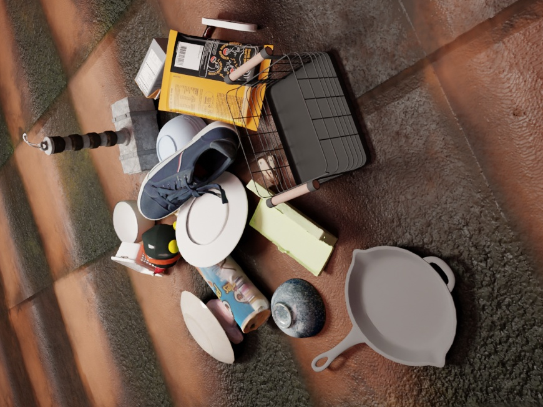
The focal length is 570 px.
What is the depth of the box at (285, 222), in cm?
106.1
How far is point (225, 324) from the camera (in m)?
1.222
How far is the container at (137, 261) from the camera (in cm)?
140.6
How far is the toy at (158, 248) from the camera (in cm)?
135.2
